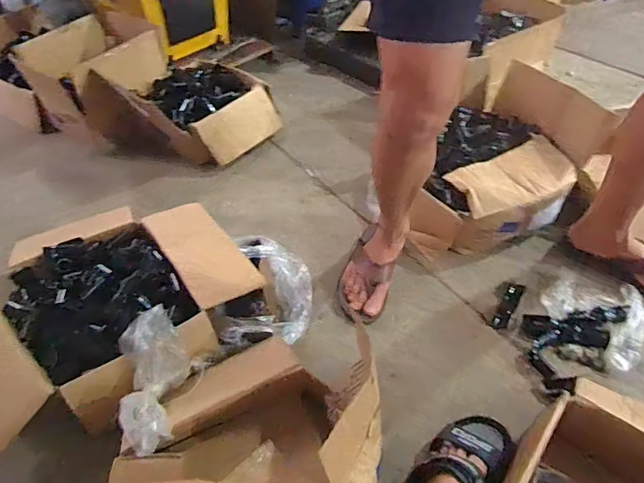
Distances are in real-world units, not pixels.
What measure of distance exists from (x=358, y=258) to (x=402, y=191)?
10.92 inches

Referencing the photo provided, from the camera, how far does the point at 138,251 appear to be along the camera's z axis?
95.8cm

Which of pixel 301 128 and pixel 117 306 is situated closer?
pixel 117 306

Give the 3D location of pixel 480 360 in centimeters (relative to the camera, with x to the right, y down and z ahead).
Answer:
(29.8, 22.6, 91.6)

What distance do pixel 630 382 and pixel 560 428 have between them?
0.211 meters

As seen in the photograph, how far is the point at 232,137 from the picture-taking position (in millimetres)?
1379

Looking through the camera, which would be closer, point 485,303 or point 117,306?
point 117,306

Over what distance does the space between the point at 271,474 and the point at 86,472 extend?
0.338 metres

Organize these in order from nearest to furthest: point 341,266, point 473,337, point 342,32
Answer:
1. point 473,337
2. point 341,266
3. point 342,32

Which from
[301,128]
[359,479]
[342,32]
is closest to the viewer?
[359,479]

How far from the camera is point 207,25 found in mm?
1643

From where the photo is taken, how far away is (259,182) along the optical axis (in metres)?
1.324

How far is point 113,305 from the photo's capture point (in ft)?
2.880

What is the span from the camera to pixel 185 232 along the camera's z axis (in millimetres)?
976

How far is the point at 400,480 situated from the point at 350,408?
24.8 cm

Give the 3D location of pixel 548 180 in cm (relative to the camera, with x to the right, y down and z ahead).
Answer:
(48.9, -13.2, 106.3)

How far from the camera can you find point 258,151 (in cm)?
141.9

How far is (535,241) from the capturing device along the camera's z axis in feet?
3.666

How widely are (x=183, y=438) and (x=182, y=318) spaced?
0.207m

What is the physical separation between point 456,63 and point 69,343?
790mm

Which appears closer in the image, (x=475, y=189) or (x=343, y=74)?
(x=475, y=189)

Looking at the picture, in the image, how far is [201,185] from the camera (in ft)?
4.368

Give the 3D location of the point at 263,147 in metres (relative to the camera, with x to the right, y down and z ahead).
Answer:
(-0.178, -0.285, 1.424)
